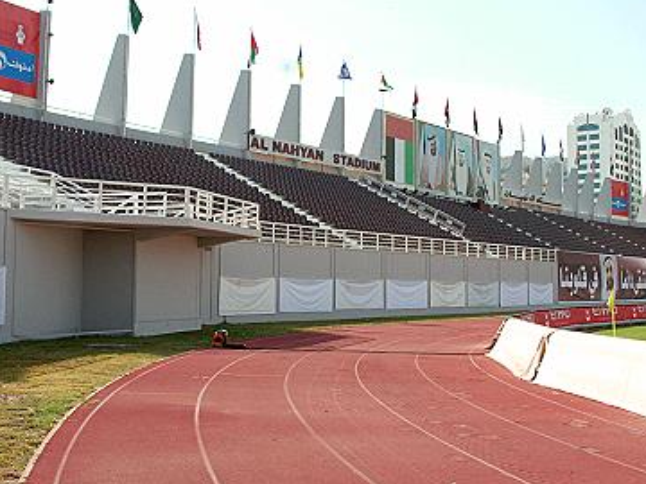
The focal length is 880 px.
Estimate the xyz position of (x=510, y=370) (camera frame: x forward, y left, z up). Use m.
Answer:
(23.35, -4.84, -3.31)

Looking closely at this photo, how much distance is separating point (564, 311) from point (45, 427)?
32.2 meters

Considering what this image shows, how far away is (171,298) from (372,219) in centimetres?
2811

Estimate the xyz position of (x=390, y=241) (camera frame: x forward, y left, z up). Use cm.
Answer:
(4955, -373, 7)

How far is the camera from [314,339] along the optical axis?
30.5 m

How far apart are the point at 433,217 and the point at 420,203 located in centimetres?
345

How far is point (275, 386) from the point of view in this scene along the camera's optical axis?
18084 mm

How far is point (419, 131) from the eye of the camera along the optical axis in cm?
7459

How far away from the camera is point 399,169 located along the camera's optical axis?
2846 inches

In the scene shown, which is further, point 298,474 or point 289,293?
point 289,293

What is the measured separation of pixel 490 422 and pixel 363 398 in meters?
2.93

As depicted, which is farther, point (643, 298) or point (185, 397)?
point (643, 298)

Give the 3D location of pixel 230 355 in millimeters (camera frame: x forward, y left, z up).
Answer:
(23807, 2490, -3054)

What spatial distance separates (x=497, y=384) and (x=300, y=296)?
20180 millimetres

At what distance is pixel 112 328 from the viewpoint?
27410 mm

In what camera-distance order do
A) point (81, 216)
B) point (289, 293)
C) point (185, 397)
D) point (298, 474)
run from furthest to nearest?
1. point (289, 293)
2. point (81, 216)
3. point (185, 397)
4. point (298, 474)

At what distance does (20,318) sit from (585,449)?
55.0 feet

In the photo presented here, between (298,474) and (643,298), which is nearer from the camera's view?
(298,474)

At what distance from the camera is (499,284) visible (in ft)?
187

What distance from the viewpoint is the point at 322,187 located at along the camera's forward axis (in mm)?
58719

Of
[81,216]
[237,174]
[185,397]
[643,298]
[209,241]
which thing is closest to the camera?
[185,397]

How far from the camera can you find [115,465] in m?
10.3

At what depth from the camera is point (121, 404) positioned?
48.4 ft
